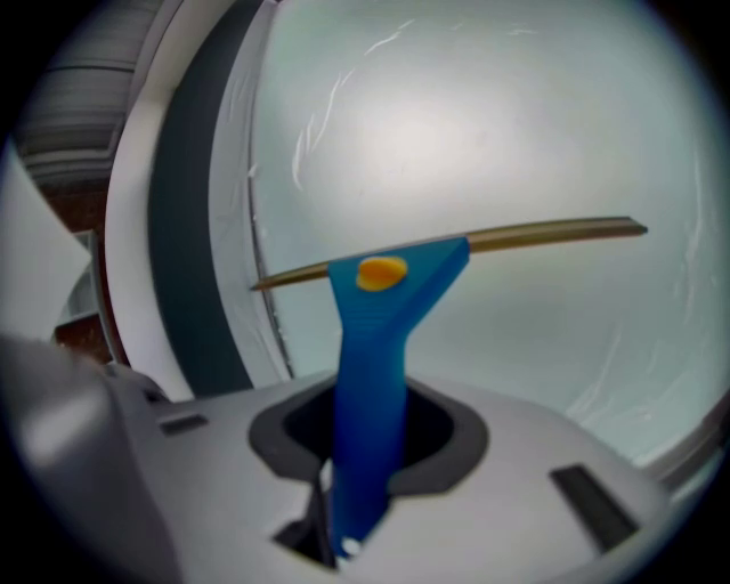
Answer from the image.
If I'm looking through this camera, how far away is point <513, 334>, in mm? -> That's 93 mm.
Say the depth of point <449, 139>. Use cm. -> It's roughly 8.5 cm from the lens.
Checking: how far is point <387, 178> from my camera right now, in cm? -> About 10.9 cm from the camera.
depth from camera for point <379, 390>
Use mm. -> I'd say 72 mm.
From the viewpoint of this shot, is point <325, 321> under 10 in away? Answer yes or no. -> Yes.
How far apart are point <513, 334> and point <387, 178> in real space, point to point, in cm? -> Somewhere around 14.0 cm.
